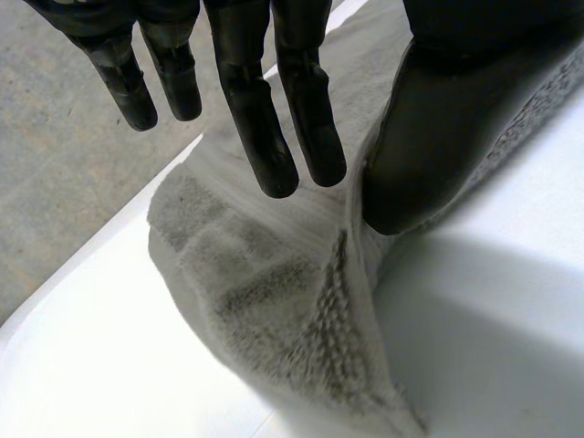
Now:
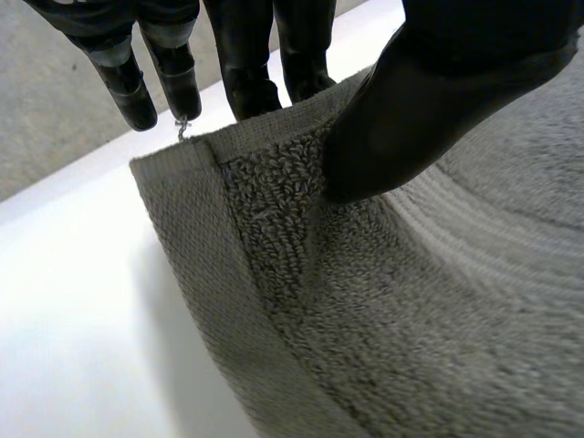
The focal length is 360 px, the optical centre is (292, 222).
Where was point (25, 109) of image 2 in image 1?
[89, 164]
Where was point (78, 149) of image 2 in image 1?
[134, 186]
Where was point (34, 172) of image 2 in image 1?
[105, 213]
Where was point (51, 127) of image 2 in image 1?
[110, 173]
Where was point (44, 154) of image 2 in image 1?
[109, 197]
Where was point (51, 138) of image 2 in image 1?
[112, 182]
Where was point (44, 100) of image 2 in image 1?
[101, 153]
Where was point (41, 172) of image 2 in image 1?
[110, 212]
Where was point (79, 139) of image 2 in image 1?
[133, 178]
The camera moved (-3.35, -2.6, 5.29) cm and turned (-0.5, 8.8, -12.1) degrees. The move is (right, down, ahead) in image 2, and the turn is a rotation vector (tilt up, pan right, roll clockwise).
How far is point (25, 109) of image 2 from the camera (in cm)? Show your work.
In image 1: (89, 164)
Lens distortion: small
Without the rotation = (89, 164) rotated by (0.5, -8.8, 12.1) degrees = (28, 103)
Shift in y = 103 - 109 = -6 px, too small to triangulate
Estimated depth ≈ 44.8 cm
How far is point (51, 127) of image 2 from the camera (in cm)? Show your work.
In image 1: (110, 173)
Lens distortion: small
Without the rotation = (110, 173) rotated by (0.5, -8.8, 12.1) degrees = (51, 118)
Shift in y = 118 - 127 = -9 px, too small to triangulate
Estimated depth ≈ 46.9 cm
